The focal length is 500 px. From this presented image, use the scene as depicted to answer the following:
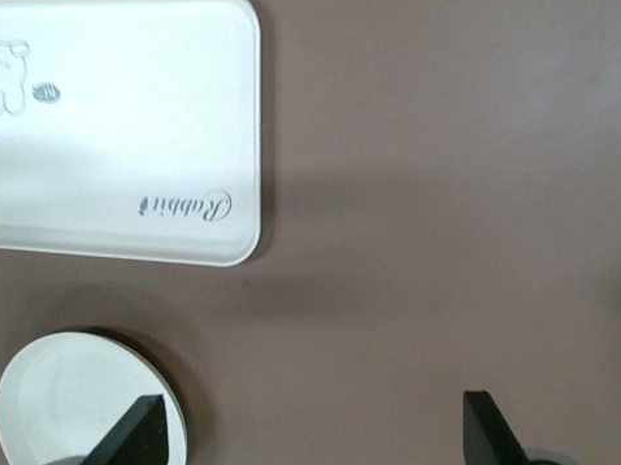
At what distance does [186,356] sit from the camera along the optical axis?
1.527 ft

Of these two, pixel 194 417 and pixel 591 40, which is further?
pixel 194 417

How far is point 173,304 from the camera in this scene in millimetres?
459

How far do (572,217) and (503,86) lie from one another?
108mm

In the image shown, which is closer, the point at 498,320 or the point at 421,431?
the point at 498,320

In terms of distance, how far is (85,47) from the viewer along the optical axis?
1.417 ft

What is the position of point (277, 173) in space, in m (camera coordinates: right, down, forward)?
(-0.026, -0.048, 0.409)

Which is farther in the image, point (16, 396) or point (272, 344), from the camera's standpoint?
point (16, 396)

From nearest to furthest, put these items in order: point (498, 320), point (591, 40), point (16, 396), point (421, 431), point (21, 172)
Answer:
point (591, 40) → point (498, 320) → point (421, 431) → point (21, 172) → point (16, 396)

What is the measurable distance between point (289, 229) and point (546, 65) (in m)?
0.229

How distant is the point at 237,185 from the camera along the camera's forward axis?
1.368 ft

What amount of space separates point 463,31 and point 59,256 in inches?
15.86

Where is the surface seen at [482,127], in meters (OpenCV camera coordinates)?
(0.127, -0.077, 0.359)

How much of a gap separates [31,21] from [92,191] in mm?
153

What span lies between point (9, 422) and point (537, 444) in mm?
491

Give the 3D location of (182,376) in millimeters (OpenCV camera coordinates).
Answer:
(-116, 131, 470)

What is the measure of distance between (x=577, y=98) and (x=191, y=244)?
0.324 meters

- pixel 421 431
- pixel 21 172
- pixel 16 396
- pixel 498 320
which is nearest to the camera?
pixel 498 320

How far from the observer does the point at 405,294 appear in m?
0.399

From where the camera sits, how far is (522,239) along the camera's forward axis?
1.200ft

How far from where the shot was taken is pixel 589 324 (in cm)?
36.4

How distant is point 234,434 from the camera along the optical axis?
468 millimetres

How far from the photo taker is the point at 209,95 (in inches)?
16.09
